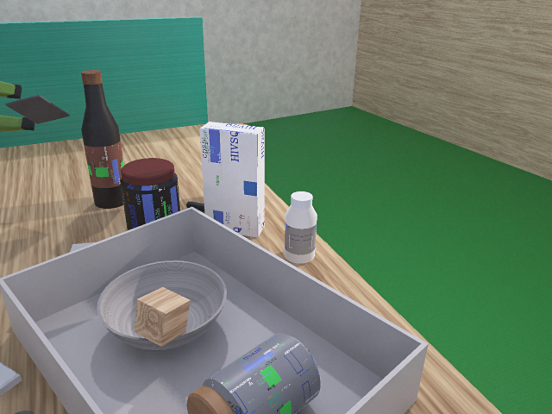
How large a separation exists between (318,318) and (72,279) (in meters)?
0.305

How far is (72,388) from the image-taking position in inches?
15.87

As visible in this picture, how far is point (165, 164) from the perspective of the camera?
29.30 inches

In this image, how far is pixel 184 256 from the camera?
2.291 feet

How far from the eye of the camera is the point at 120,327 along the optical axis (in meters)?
0.539

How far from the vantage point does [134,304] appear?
0.578m

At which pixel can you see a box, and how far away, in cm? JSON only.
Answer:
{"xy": [234, 176], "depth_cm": 71.6}

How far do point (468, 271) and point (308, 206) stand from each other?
6.036 feet

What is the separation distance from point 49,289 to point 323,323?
328 mm

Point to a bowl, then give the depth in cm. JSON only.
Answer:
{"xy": [171, 278], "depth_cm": 60.5}

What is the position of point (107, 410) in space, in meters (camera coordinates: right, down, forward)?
(-0.163, 0.197, 0.458)

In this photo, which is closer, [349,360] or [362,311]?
[362,311]

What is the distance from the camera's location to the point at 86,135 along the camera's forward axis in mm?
778

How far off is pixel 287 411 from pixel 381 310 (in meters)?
0.227

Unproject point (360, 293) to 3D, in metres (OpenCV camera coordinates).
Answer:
(0.113, 0.115, 0.630)

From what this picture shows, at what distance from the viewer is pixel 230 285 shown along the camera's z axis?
25.06 inches

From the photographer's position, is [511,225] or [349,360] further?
[511,225]

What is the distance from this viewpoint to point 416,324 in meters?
1.912
